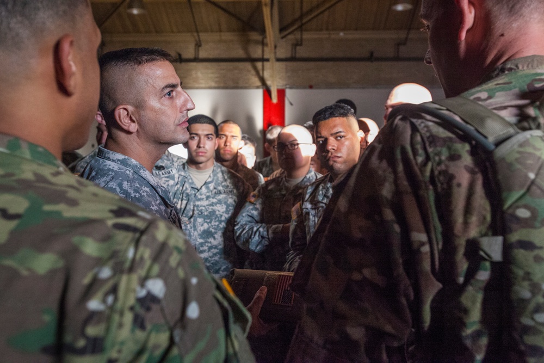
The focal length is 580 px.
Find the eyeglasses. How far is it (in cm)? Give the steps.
Location: (288, 146)
Opposite edges: (272, 148), (310, 143)
Apparent size = sqrt((310 - 272)**2 + (148 - 143)**2) = 38 px
True size ~ 17.2 cm
Distance from the camera = focal length * true size / apparent size = 580 * 17.2 / 38 = 262.5 cm
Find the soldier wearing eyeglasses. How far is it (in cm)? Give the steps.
Location: (277, 202)
Opposite edges: (252, 268), (303, 127)
Apparent size = sqrt((303 - 252)**2 + (268 - 127)**2) = 150 px
True size ~ 64.6 cm
Distance from the camera = focal length * true size / apparent size = 580 * 64.6 / 150 = 249.8 cm
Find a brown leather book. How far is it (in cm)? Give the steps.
Location: (275, 294)
Opposite edges: (230, 270), (302, 313)
Apparent size = sqrt((302 - 230)**2 + (313 - 270)**2) = 84 px
True size ~ 24.7 cm
Distance from the camera = focal length * true size / apparent size = 580 * 24.7 / 84 = 170.5 cm
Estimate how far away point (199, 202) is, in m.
2.60
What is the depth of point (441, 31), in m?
1.31
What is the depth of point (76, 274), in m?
1.04
